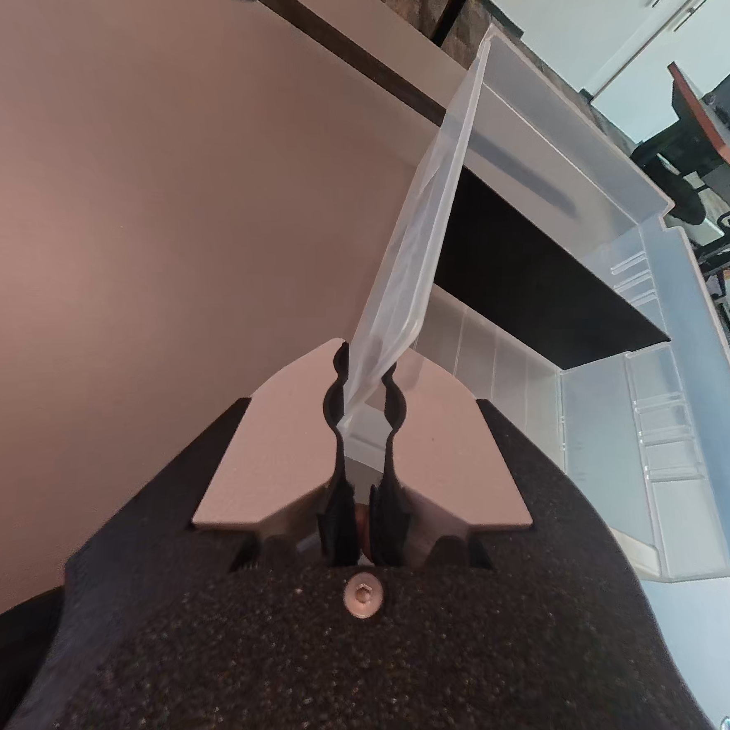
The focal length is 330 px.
Out of the surface at <59, 574> and the surface at <219, 662>, closest to the camera is the surface at <219, 662>.
The distance from the camera to the surface at <552, 35> is 334.9 centimeters.
The segment joining the surface at <453, 452> and the surface at <162, 361> has a length of 13.4 centimeters.
For the surface at <453, 452> versus the surface at <161, 61>, the deeper object is the surface at <161, 61>.
